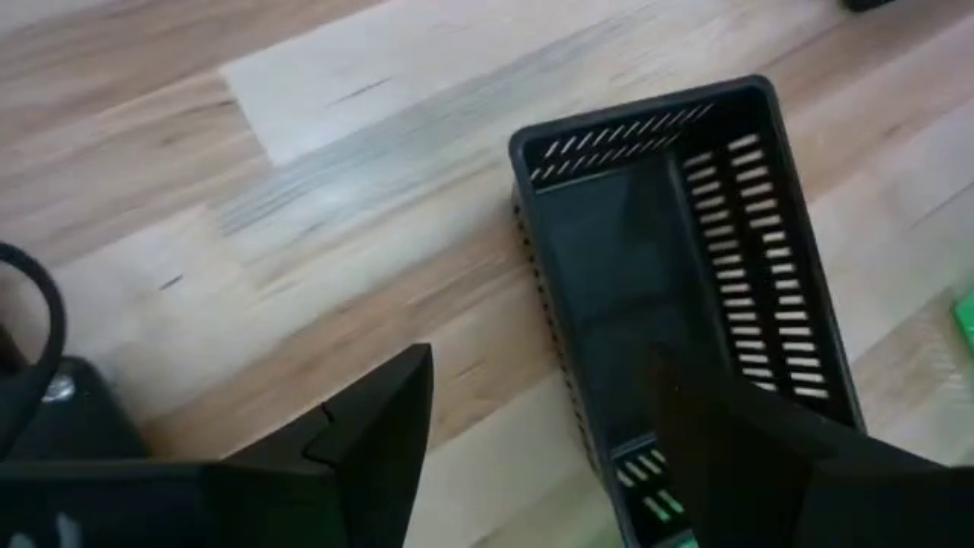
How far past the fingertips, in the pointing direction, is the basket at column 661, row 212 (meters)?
0.140 m
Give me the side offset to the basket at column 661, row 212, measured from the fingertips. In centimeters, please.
7.2 cm right
